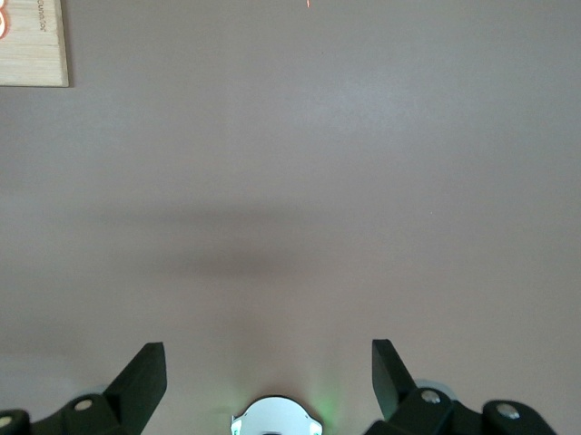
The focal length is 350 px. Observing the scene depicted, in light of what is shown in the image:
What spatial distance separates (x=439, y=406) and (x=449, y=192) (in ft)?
1.917

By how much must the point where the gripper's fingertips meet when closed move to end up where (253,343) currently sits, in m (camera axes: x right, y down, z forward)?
(-0.067, 0.189, 0.538)

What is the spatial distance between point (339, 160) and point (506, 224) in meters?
0.324

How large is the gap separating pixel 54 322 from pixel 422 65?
2.808ft

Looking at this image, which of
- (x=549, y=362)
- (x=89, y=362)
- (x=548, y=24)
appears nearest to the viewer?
(x=548, y=24)

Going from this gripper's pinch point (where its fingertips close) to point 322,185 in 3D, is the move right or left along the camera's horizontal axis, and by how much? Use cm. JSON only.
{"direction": "right", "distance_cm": 6.5}

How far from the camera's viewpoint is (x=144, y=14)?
58.8cm

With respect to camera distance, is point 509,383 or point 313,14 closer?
point 313,14

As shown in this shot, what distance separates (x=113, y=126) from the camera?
0.628 meters

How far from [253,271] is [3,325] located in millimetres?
539

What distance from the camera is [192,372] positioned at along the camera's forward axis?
722 millimetres

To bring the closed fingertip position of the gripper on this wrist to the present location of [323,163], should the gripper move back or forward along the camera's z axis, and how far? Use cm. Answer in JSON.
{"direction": "forward", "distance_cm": 46.0}

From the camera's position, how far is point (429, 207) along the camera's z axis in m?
0.630

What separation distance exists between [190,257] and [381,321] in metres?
0.389

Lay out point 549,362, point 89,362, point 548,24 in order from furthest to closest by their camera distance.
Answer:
point 89,362 → point 549,362 → point 548,24

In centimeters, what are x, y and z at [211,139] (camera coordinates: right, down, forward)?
(-14.4, -14.2, 62.4)

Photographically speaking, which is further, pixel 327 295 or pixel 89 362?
pixel 89 362

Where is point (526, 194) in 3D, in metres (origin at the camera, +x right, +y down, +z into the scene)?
(0.415, -0.044, 0.618)

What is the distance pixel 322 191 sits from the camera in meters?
0.634

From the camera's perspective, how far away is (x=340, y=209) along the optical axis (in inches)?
25.16

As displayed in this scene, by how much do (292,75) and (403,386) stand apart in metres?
0.569

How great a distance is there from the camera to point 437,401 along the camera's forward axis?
10.1cm

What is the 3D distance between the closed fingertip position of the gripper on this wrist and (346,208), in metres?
0.493

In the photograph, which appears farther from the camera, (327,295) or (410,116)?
(327,295)

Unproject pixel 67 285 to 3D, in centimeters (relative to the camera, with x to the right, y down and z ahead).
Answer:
(-44.9, 13.4, 69.5)

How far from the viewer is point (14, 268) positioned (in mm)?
692

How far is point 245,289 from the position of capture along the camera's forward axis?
67.9cm
